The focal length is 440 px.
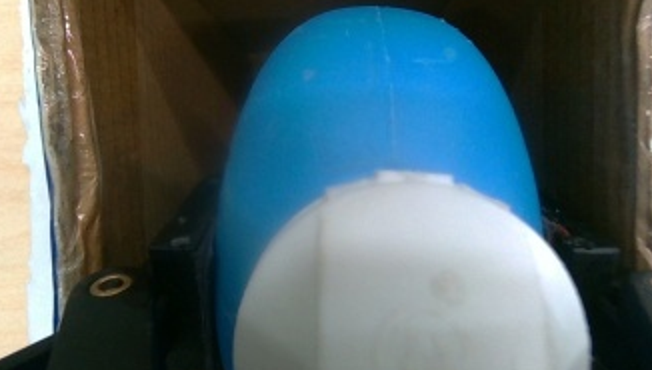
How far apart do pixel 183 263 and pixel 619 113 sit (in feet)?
0.251

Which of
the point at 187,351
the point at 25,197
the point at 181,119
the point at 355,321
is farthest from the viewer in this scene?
the point at 25,197

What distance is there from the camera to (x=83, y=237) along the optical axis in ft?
0.224

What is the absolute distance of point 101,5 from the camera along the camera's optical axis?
82 millimetres

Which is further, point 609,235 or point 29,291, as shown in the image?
point 29,291

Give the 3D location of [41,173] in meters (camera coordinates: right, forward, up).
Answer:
(-0.169, 0.253, 0.007)

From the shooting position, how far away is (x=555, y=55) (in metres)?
0.092

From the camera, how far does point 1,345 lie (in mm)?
263

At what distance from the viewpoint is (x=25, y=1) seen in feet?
0.823

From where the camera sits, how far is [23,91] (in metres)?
0.254

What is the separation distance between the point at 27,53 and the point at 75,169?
237 millimetres

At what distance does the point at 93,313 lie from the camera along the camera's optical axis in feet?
0.203

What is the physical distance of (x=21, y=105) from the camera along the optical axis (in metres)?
0.255

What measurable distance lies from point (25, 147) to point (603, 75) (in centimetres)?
29.2

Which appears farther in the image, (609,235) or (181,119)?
(181,119)

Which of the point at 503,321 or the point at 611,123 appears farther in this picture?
the point at 611,123

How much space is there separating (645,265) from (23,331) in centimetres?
31.4

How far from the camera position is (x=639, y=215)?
0.070 meters

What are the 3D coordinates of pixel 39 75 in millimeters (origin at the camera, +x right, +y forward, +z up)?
(-48, 72, 19)

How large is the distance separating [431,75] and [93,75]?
0.060 m

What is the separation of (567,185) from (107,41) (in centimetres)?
9.2

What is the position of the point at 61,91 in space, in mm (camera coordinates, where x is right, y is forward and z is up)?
(-45, 72, 16)

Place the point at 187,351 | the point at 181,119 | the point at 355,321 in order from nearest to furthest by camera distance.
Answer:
the point at 355,321
the point at 187,351
the point at 181,119
